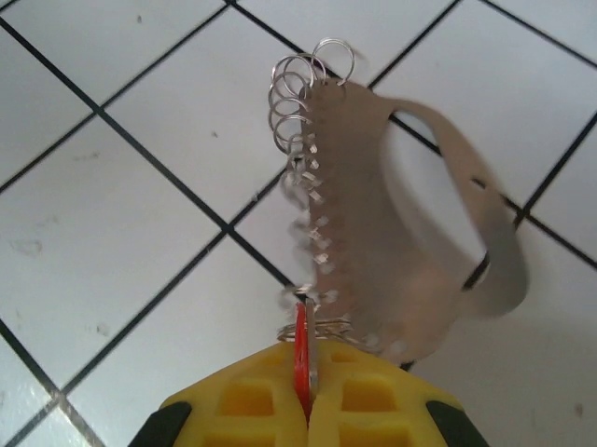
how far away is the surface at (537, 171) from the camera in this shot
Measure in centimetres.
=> 18.1 centimetres
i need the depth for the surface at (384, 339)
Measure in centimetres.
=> 15.3 centimetres
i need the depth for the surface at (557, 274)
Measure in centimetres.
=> 16.6 centimetres
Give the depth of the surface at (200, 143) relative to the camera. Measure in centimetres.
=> 18.9 centimetres
